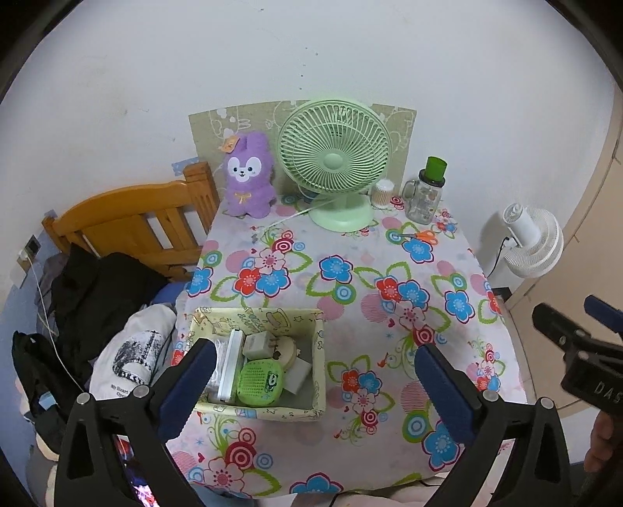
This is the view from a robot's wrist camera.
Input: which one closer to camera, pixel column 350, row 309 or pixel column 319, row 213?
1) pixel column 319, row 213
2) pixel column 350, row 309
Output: 2
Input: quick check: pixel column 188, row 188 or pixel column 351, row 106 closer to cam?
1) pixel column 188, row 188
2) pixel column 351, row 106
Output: 2
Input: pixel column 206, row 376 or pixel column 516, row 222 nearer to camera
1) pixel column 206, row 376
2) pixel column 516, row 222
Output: 1
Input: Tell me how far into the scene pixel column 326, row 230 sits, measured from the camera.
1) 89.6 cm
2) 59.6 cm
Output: 2
